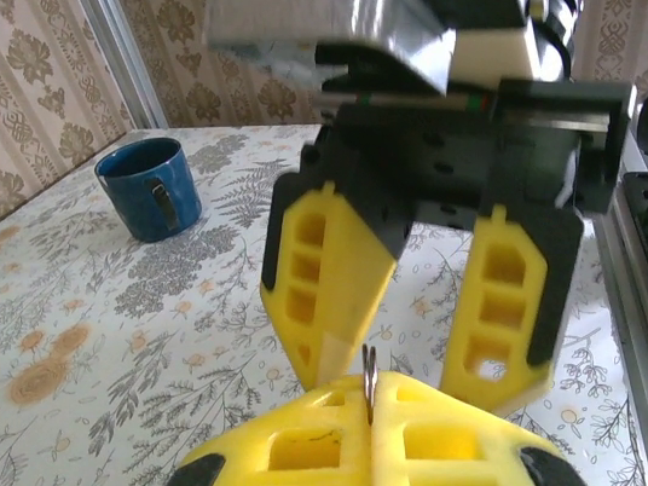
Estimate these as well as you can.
the blue cup @ (151,186) sideways correction: left: 0.213 meters
the blue cup @ (151,186) distance along gripper axis: 0.366 meters
